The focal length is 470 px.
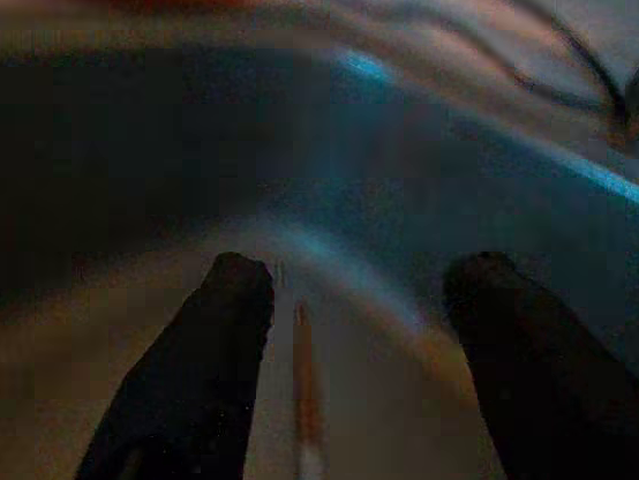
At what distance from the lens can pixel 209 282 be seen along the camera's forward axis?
0.287ft

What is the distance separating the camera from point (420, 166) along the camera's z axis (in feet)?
0.983

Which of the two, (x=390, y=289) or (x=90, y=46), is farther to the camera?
(x=390, y=289)

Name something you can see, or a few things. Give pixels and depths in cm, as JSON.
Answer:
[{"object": "chopstick", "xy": [303, 418], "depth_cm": 28.9}]

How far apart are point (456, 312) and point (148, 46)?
0.232 m

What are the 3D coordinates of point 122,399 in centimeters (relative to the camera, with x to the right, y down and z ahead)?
(-2.6, 2.1, 6.1)

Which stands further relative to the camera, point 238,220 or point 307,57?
point 238,220

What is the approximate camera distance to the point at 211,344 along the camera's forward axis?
2.71 inches

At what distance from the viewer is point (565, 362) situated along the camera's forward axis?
0.067 metres

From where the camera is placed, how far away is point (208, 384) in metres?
0.062

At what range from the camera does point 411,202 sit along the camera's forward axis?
314mm

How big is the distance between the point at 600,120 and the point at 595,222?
0.229 feet

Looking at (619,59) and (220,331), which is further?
(619,59)

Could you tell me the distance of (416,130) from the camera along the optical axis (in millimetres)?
292

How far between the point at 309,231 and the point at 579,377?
30.5 cm

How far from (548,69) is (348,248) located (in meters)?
0.187

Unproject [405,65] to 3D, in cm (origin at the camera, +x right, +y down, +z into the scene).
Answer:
(5.4, -11.1, 29.0)

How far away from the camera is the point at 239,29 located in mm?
282
